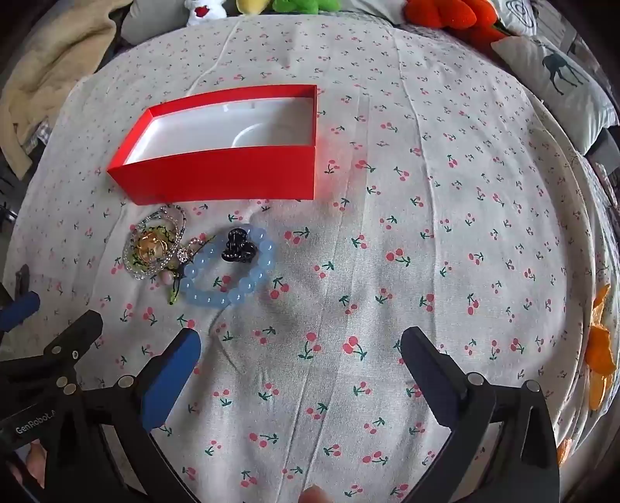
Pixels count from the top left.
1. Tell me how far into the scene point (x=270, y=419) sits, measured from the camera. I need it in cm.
Approximately 12.9 centimeters.
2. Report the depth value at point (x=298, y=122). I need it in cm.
Approximately 17.1 centimeters.
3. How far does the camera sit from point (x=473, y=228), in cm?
Approximately 17.6 centimeters.
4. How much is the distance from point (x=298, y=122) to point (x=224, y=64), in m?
Approximately 0.258 meters.
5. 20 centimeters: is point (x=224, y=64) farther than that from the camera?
Yes.
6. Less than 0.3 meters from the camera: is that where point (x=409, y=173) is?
Yes.
